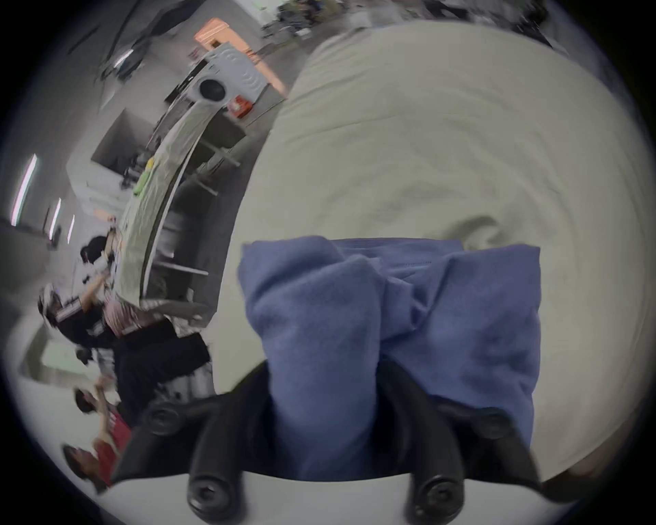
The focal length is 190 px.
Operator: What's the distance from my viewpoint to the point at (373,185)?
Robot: 16.9 centimetres
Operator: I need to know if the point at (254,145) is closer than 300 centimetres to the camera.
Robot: yes
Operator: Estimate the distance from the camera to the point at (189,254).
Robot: 124.8 centimetres
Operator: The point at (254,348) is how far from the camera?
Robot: 18.7 centimetres
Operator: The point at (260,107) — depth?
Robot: 144.8 centimetres
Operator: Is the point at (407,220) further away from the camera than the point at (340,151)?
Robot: no
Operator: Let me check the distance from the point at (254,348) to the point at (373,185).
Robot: 20.6 centimetres
